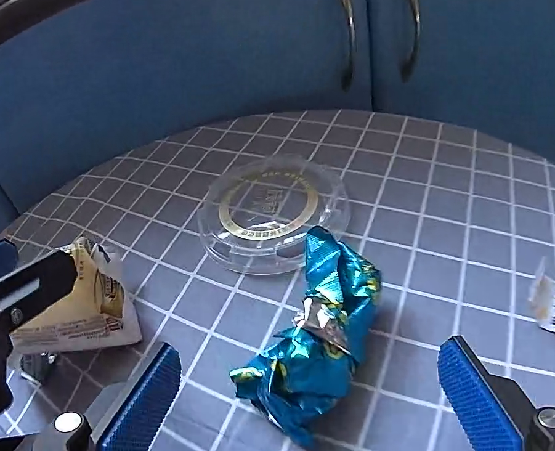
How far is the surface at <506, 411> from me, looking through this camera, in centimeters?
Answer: 6.7 centimeters
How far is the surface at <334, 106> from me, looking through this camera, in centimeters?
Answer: 34.8 centimeters
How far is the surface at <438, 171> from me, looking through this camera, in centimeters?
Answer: 22.6 centimeters
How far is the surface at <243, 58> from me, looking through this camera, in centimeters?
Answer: 29.5 centimeters
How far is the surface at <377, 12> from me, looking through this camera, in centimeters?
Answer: 29.4 centimeters
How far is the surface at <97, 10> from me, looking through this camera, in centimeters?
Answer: 23.2 centimeters
